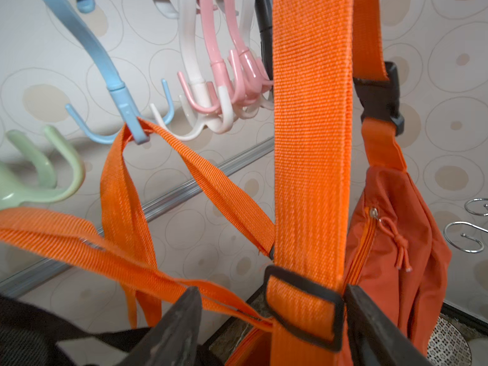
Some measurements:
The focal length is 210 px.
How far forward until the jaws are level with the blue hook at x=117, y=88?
9 centimetres ahead.

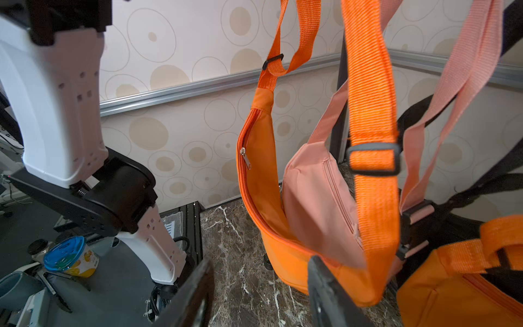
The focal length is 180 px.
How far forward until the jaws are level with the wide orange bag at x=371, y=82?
4 centimetres ahead.

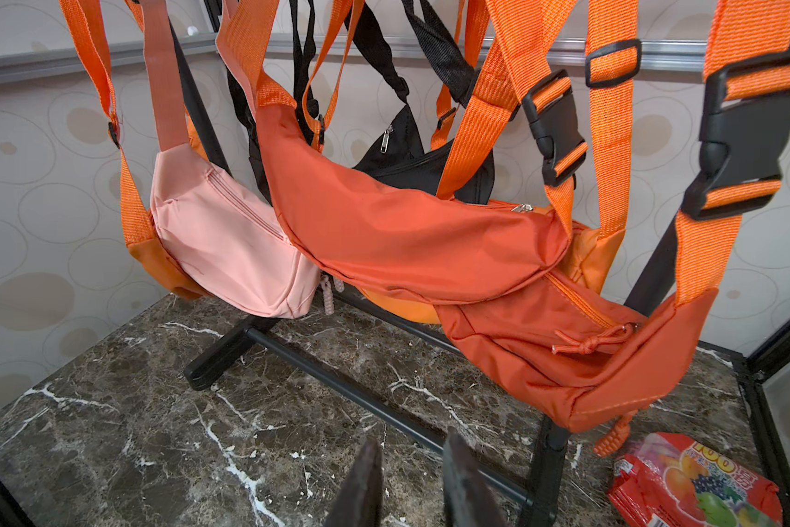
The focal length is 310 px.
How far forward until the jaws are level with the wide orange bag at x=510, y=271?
16 centimetres ahead.

